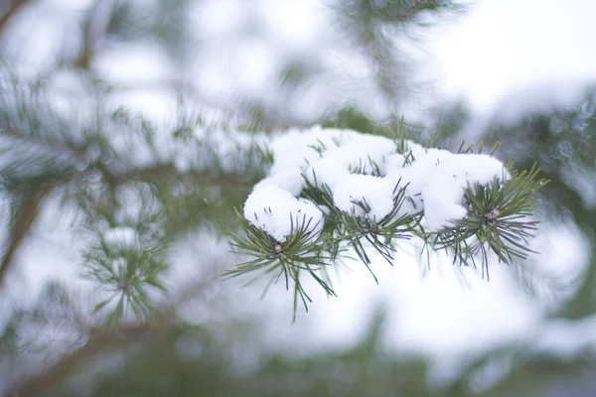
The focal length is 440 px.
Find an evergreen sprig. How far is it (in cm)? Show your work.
Location: (364, 230)
Opposite edges: (238, 251), (536, 203)
Apparent span = √((536 − 238)² + (251 − 203)²) = 302 px
True span ≈ 19.0 cm
Depth = focal length × true span / apparent span = 440 × 19.0 / 302 = 27.7 cm
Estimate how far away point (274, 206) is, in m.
0.28
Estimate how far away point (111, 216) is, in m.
0.43
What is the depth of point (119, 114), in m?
0.42
